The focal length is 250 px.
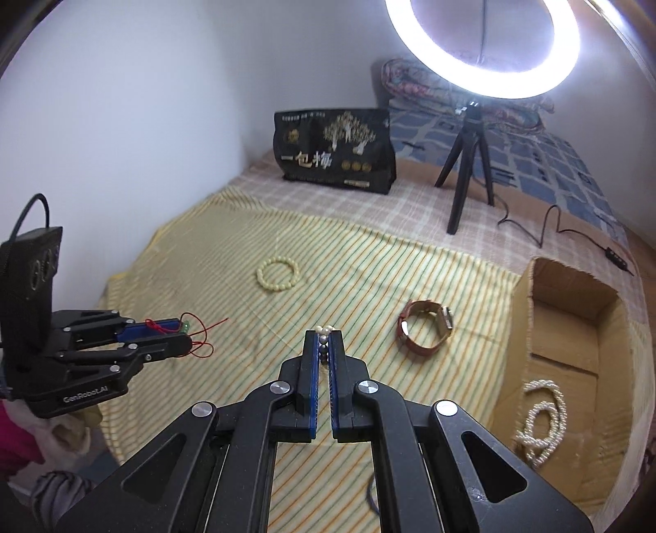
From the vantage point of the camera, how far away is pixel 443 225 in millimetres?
355

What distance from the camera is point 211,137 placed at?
0.462 metres

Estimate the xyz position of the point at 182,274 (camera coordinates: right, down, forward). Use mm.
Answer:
(-222, 2, 357)

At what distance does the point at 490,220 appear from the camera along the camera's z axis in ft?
1.128

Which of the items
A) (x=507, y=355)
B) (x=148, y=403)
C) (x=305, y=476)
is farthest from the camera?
(x=148, y=403)

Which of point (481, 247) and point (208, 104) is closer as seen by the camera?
point (481, 247)

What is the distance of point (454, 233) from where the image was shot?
339mm

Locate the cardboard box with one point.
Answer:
(574,328)

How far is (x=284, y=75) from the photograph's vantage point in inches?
20.76

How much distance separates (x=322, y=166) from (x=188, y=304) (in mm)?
331

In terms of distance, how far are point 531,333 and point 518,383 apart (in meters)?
0.044

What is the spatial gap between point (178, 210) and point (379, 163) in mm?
418

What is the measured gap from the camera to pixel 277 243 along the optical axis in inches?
14.53

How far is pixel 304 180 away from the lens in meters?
0.494

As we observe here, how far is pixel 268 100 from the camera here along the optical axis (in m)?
0.534

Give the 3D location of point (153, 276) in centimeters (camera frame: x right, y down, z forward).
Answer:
(-29.3, 0.7, 36.6)

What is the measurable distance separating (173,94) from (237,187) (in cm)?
26.3

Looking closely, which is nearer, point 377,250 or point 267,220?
point 377,250
